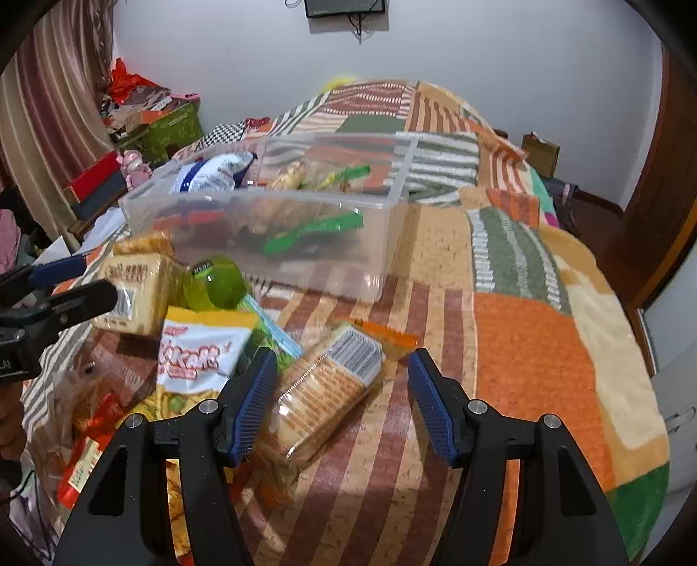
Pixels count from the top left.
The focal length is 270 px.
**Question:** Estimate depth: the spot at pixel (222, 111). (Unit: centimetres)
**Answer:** around 135.8 cm

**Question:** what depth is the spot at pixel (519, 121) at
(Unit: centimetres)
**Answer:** around 106.7 cm

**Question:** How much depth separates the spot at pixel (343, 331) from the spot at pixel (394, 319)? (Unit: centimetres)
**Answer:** around 3.6 cm

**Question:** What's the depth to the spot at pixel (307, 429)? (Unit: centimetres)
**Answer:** around 10.0 cm

